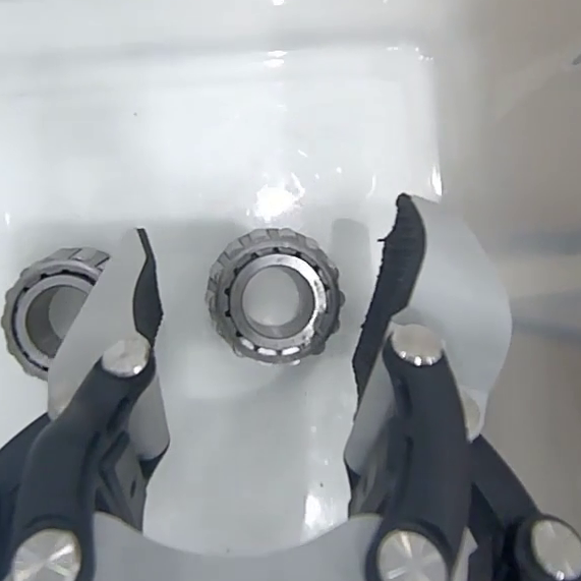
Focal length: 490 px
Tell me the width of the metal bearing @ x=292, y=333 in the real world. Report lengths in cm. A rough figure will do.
4

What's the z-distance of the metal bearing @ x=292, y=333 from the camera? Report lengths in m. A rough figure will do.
0.13

